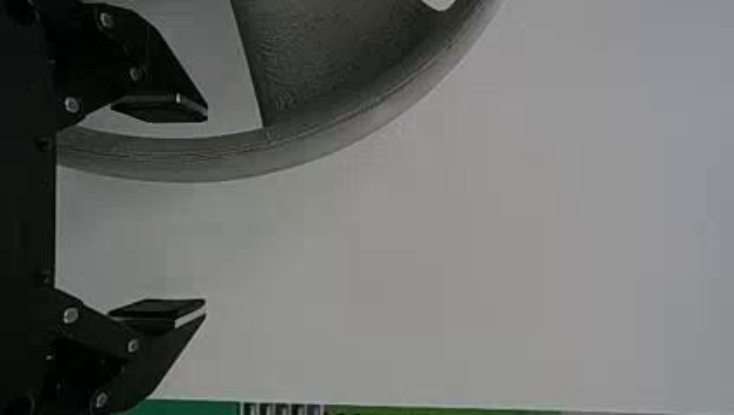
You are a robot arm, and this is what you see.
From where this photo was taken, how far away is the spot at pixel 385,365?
0.249m.
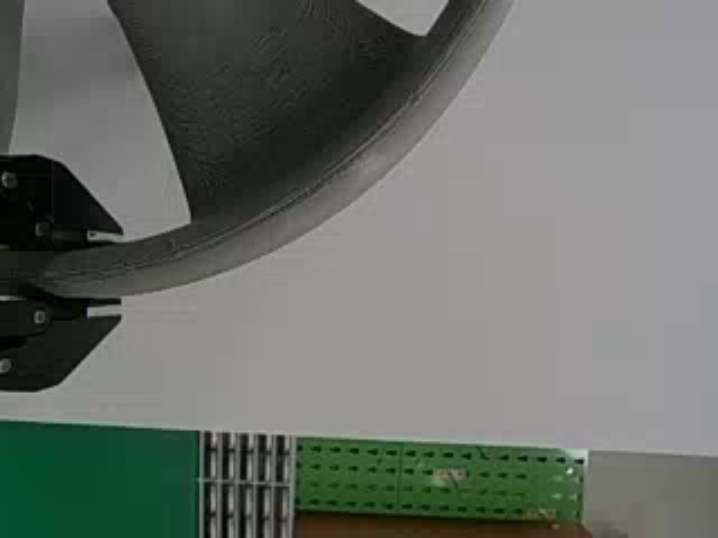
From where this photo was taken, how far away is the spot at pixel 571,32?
0.351m.
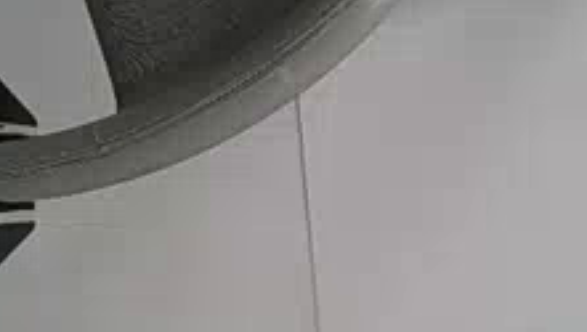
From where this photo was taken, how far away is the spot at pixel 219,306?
0.393m.
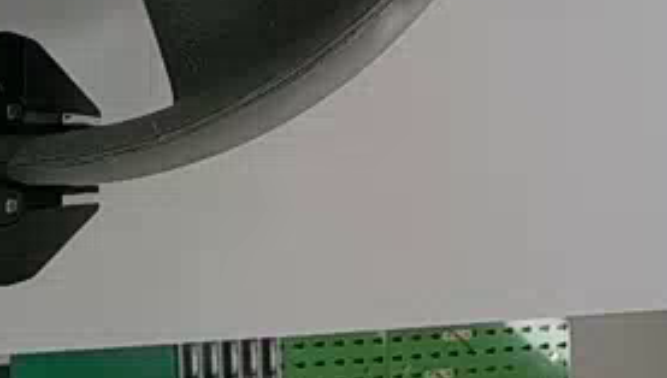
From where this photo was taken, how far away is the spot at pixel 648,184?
0.432m.
